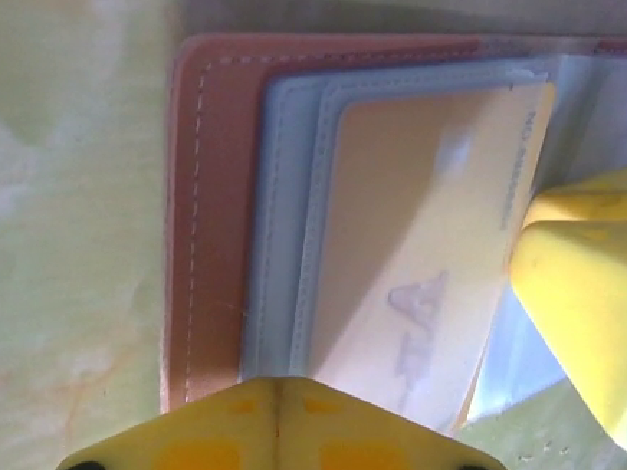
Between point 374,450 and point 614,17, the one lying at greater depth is point 614,17.
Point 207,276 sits 84 millimetres from the camera.
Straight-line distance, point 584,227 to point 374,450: 67 millimetres.
